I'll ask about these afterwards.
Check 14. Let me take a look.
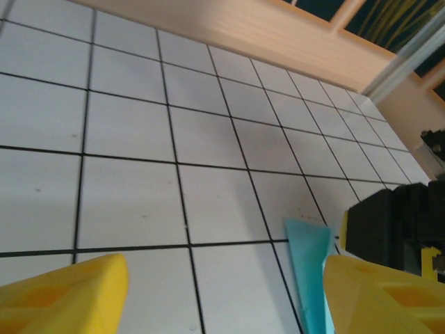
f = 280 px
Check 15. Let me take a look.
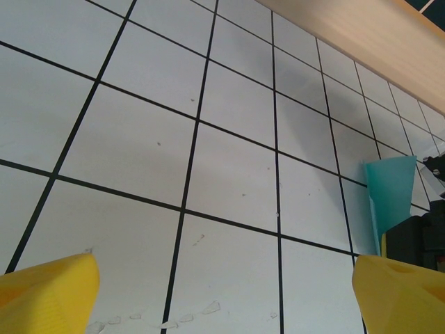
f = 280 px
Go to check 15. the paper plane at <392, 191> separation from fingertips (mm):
325
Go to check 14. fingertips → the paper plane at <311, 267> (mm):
254
